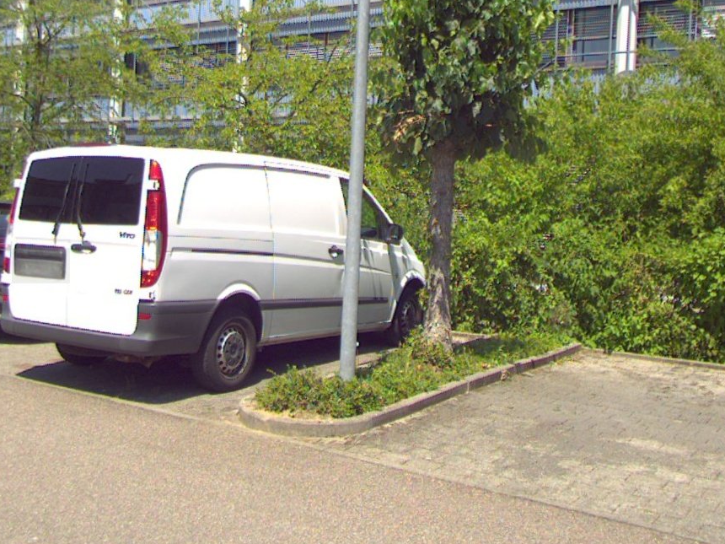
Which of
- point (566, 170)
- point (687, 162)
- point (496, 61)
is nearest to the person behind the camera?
point (496, 61)

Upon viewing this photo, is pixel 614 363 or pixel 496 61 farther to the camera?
pixel 614 363

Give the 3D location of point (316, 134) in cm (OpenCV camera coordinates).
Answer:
(-86, -244, 1519)

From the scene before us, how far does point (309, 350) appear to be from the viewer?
837 cm

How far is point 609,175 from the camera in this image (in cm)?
1042

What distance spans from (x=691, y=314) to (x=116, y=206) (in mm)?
6361

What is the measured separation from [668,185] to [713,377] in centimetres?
279

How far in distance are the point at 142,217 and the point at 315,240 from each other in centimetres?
212

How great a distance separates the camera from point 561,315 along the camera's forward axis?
9784 millimetres

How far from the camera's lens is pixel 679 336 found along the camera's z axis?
926 cm

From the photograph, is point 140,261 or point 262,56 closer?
point 140,261

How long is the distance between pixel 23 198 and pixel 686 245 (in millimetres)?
6957

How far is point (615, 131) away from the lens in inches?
406

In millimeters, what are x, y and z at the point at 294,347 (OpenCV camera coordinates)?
(-699, 725, 8392)

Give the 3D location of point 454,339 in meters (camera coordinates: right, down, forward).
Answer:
(0.89, 0.62, 8.34)

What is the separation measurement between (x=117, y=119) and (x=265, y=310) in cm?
2460

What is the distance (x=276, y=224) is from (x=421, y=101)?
1.58 m

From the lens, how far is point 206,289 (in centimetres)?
636

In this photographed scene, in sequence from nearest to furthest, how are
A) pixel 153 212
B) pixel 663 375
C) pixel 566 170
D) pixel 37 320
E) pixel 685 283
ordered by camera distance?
pixel 153 212, pixel 37 320, pixel 663 375, pixel 685 283, pixel 566 170

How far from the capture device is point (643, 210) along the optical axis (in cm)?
1025

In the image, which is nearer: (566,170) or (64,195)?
(64,195)

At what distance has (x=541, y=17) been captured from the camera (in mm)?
6954

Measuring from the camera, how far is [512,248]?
10.3 metres
